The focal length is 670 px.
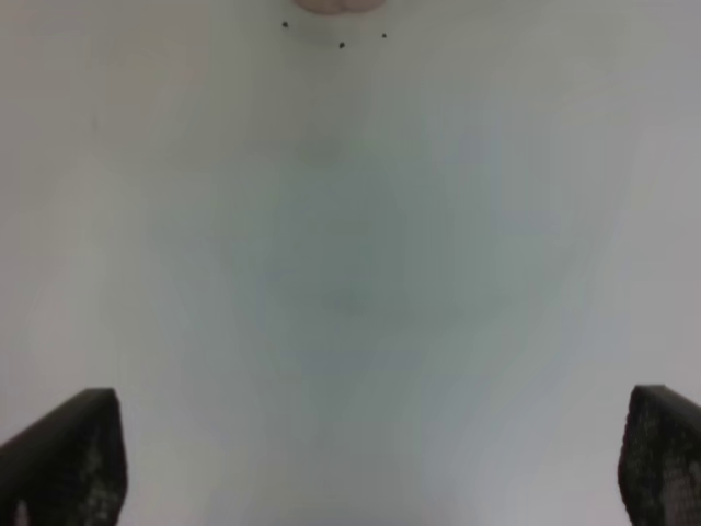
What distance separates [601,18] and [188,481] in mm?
302

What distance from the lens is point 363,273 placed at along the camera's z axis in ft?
1.062

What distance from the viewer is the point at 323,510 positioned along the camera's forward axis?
1.048ft

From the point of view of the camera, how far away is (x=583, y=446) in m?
0.319

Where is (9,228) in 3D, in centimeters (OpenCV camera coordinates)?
(-16.6, -1.7, 32.5)

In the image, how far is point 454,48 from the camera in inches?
13.05

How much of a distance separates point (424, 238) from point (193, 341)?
12.2 centimetres

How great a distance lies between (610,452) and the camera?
31.9cm

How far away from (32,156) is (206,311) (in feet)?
0.374

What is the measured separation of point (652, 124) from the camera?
1.078 feet

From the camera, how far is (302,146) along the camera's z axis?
328 millimetres

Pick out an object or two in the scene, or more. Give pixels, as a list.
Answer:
- peach (341, 6)

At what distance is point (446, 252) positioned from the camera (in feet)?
1.064

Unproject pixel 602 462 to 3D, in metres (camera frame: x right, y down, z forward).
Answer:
(0.118, 0.094, 0.319)

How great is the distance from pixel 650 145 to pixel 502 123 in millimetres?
72
